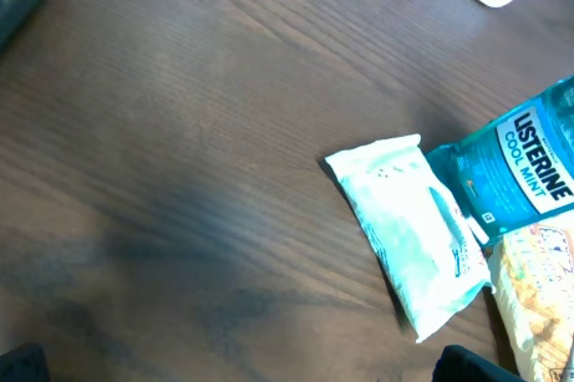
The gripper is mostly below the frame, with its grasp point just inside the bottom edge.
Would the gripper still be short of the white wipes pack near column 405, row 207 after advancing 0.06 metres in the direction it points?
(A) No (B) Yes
(B) Yes
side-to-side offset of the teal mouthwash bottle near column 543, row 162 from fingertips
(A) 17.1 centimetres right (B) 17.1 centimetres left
(A) 17.1 centimetres right
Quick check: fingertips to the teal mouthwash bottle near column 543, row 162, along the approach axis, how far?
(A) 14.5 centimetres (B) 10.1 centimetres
(A) 14.5 centimetres
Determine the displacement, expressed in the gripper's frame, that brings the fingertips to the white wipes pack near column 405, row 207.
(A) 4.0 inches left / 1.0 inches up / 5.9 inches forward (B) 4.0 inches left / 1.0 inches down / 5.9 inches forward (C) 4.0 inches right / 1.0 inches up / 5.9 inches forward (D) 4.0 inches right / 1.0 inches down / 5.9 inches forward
(D) 4.0 inches right / 1.0 inches down / 5.9 inches forward
